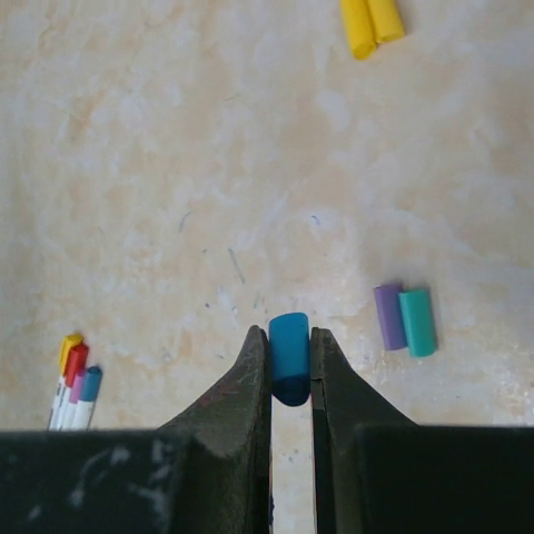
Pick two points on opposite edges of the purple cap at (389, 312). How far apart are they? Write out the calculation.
True size ~ 3.1 cm
Edges: (387, 284), (392, 349)
Apparent size = sqrt((392 - 387)**2 + (349 - 284)**2) = 65 px
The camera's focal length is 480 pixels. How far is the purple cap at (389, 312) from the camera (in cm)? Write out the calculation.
Distance from the camera = focal length * true size / apparent size = 480 * 3.1 / 65 = 22.9 cm
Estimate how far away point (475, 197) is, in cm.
20.6
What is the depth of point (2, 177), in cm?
48.0
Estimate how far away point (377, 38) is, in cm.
21.9
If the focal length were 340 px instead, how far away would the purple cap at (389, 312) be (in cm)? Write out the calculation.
Distance from the camera = focal length * true size / apparent size = 340 * 3.1 / 65 = 16.2 cm
